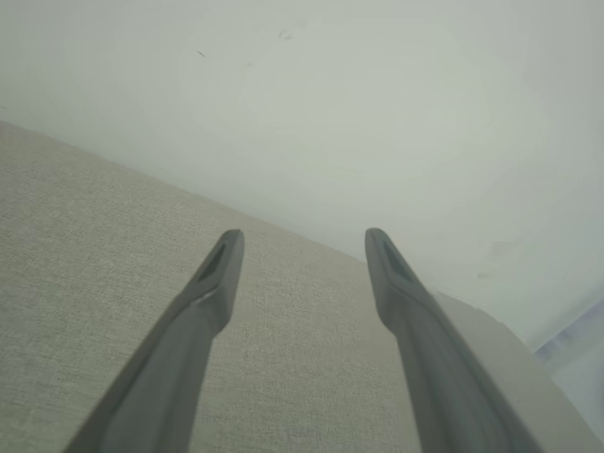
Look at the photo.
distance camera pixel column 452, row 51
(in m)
0.544 m
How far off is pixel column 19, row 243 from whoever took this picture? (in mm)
249 mm
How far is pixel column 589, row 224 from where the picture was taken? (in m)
0.802 m
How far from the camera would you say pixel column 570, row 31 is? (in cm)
54.3 cm
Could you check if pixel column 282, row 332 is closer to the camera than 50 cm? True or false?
true
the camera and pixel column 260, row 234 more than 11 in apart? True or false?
true
